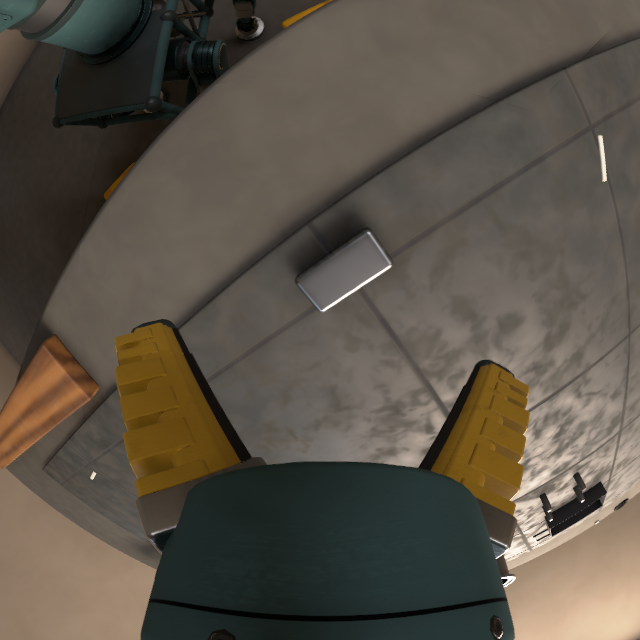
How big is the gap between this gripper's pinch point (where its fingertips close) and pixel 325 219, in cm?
16.3

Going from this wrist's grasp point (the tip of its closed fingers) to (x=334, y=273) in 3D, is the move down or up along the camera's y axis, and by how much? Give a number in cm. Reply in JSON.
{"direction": "up", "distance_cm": 5.9}

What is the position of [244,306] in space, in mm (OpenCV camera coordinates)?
(-70, -13, 282)

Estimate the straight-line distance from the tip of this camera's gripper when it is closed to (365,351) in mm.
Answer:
192

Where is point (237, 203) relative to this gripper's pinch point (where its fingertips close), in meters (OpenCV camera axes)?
(-0.072, -0.119, 0.126)

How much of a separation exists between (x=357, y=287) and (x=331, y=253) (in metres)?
0.04

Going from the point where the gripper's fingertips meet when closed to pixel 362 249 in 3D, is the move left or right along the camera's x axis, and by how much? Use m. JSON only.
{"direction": "right", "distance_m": 0.031}

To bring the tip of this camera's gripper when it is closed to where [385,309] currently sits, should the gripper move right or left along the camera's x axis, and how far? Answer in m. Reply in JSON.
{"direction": "right", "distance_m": 0.057}

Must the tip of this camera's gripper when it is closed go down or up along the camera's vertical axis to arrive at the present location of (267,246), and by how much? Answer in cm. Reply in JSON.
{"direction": "up", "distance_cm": 8.5}

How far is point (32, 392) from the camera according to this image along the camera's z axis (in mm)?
326

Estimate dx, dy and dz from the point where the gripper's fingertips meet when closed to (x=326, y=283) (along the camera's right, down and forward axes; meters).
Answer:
(0.003, -0.051, 0.139)

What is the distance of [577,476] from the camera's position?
0.45 meters

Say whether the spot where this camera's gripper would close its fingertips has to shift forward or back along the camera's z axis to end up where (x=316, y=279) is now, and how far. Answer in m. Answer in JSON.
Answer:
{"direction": "forward", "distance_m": 0.137}

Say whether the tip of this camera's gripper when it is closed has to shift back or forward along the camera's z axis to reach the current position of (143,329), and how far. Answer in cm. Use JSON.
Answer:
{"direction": "back", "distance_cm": 2.1}

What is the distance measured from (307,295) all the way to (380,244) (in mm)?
74

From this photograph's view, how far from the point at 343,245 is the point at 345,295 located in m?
0.04

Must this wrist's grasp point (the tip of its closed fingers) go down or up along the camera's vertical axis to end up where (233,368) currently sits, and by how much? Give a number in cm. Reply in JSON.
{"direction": "down", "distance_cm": 3.0}

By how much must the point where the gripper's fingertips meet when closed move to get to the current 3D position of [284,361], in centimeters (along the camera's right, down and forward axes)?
(-3.9, 2.1, 19.4)

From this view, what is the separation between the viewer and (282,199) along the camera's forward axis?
24.1 centimetres

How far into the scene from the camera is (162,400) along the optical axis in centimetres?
6.9
